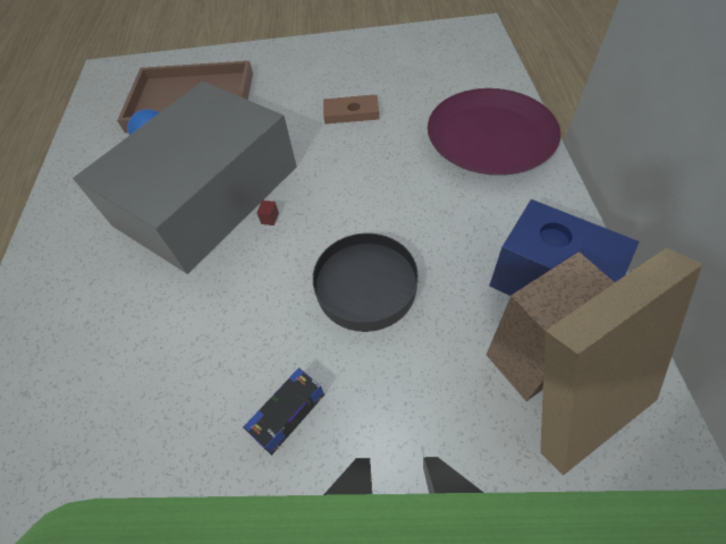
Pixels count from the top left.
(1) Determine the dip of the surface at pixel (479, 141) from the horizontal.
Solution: around 0 deg
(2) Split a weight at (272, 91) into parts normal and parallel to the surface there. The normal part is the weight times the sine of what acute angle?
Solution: around 90 deg
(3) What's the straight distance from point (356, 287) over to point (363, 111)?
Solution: around 289 millimetres
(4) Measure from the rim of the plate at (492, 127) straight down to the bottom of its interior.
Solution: around 15 millimetres
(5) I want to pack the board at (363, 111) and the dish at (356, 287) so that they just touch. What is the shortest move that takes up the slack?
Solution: around 225 millimetres
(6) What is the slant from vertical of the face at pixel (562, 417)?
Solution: around 0 deg
